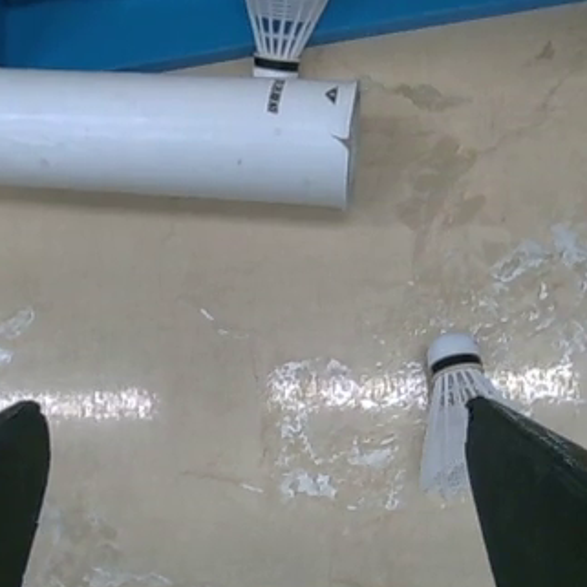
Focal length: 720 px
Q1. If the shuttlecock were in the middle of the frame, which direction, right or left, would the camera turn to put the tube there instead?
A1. left

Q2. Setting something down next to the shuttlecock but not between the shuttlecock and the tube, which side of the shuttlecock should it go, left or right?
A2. right

